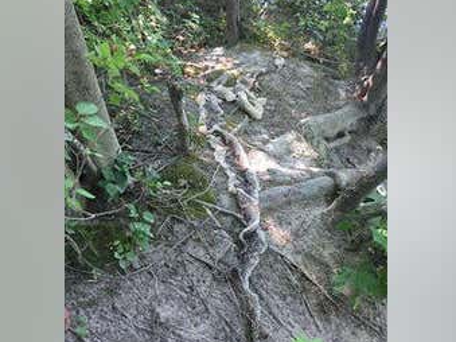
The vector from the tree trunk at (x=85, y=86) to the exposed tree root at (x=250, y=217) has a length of 3.2 ft.
